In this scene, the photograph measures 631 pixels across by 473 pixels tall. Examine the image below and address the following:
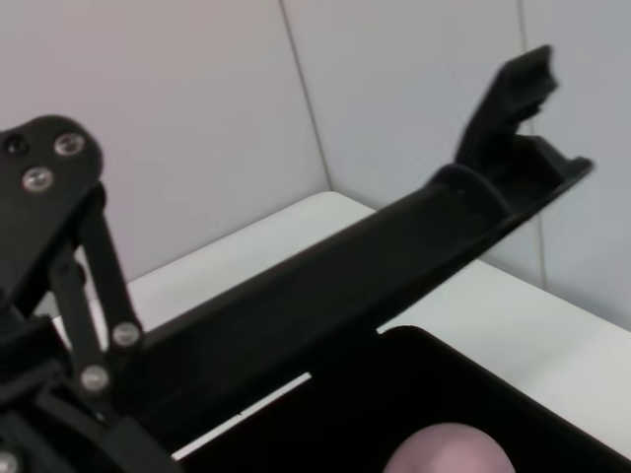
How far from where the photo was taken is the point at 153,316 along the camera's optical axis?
672 millimetres

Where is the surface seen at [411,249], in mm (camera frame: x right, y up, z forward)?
(37, -6, 202)

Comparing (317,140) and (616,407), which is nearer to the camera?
(616,407)

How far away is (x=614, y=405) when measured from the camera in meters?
0.43

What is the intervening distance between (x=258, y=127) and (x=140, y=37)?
0.579 ft

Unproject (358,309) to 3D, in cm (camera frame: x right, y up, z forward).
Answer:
(1.8, -2.5, 19.0)

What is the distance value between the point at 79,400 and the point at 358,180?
663mm

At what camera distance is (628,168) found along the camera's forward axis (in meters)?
0.43

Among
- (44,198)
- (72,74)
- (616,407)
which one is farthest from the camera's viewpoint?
(72,74)

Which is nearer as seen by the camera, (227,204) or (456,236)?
(456,236)

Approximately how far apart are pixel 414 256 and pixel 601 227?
0.34m

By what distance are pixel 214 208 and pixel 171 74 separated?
178mm

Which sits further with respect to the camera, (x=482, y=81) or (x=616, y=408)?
(x=482, y=81)

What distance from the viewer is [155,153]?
0.70m

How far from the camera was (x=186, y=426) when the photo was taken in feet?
0.55

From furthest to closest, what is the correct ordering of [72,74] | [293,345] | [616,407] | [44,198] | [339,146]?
[339,146]
[72,74]
[616,407]
[293,345]
[44,198]

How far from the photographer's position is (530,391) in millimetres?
465

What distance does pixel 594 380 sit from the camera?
1.496ft

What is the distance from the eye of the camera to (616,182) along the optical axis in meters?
0.45

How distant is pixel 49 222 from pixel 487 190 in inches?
5.34

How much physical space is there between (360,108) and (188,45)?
0.653 feet

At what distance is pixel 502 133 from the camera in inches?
7.87

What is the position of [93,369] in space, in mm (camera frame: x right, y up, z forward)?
(-43, -29, 128)
